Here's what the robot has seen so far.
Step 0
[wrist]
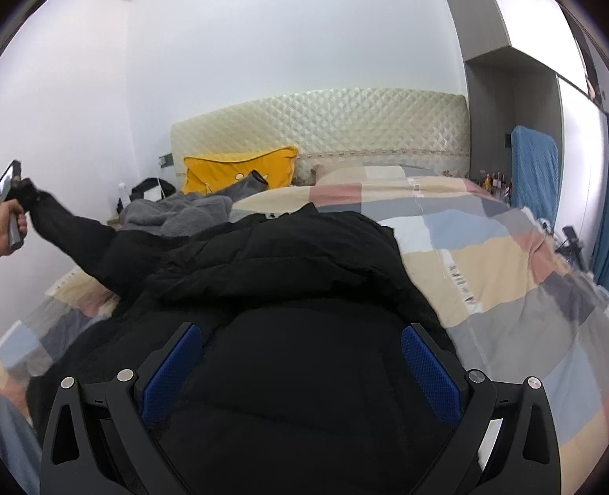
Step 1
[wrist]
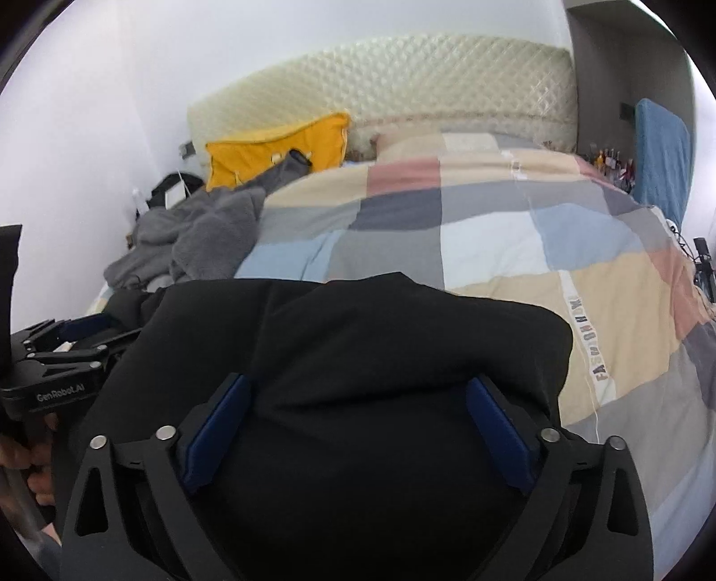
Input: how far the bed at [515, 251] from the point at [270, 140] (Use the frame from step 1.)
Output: 92.2 centimeters or so.
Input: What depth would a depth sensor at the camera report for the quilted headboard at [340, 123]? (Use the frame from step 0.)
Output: 107.9 centimeters.
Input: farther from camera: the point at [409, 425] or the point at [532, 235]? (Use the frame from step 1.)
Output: That would be the point at [532, 235].
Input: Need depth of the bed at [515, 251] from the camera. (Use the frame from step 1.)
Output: Looks like 37.6 centimeters.
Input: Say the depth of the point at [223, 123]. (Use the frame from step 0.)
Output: About 114.7 centimeters.
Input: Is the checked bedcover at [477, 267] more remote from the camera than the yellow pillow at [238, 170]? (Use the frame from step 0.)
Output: No
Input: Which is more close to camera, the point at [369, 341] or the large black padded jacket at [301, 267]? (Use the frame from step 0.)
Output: Closer: the point at [369, 341]
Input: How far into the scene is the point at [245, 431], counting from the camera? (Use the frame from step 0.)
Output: Its depth is about 13.9 centimeters.
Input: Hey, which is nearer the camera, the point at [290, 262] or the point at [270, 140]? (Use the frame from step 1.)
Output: Looks like the point at [290, 262].
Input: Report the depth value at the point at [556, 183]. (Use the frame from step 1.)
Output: 48.6 centimeters.
